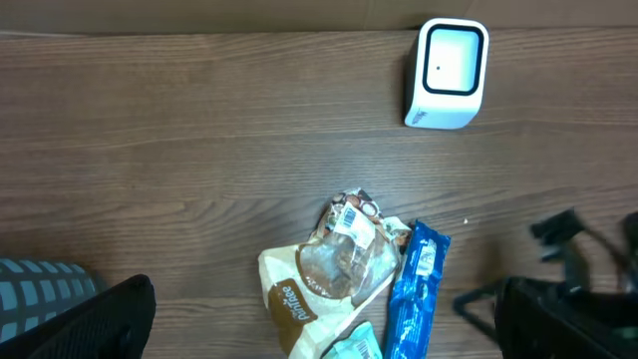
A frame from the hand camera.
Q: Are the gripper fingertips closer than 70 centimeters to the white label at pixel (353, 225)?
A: Yep.
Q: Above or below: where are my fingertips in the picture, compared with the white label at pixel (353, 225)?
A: Below.
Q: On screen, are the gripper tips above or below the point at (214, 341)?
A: Above.
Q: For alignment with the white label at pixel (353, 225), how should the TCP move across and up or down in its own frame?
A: 4.0 centimeters right, 15.4 centimeters down.
